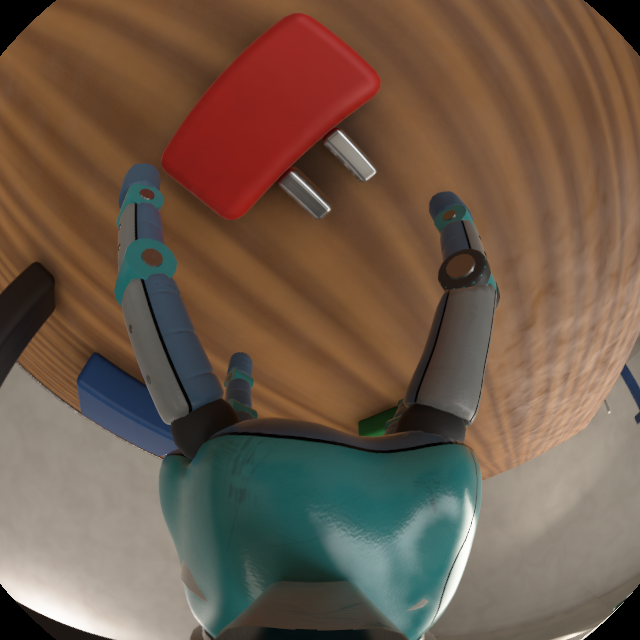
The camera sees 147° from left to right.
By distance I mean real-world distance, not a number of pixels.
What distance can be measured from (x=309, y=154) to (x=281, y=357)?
14.9cm

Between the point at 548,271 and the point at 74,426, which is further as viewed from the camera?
the point at 74,426

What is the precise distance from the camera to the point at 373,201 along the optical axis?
117mm

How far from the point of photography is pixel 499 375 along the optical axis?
0.221 m

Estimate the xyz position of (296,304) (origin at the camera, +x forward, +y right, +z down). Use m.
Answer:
(0.163, -0.015, -0.010)

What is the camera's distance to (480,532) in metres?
2.072

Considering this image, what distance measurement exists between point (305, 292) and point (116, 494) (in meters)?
3.398

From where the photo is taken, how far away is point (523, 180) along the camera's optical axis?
0.315 feet

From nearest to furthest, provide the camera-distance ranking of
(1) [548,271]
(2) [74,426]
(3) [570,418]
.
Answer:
(1) [548,271]
(3) [570,418]
(2) [74,426]

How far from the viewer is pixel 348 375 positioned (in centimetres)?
21.4

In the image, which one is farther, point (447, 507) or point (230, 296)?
point (230, 296)

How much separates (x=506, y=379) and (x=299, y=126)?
1.005 ft

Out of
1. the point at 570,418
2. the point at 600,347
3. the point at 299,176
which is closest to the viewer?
the point at 299,176

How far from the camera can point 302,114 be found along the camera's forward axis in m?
0.067

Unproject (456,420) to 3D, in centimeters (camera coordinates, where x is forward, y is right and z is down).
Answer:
(4.2, 2.7, 2.0)

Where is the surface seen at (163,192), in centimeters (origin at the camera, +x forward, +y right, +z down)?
(10.9, -8.9, -7.2)

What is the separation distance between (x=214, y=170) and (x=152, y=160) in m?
0.060

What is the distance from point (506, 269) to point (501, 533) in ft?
13.555

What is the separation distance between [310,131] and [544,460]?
419.8cm

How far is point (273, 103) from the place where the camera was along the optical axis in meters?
0.064

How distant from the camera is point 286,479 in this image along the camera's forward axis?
0.089ft

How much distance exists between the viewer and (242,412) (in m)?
0.111

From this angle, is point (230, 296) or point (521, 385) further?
point (521, 385)
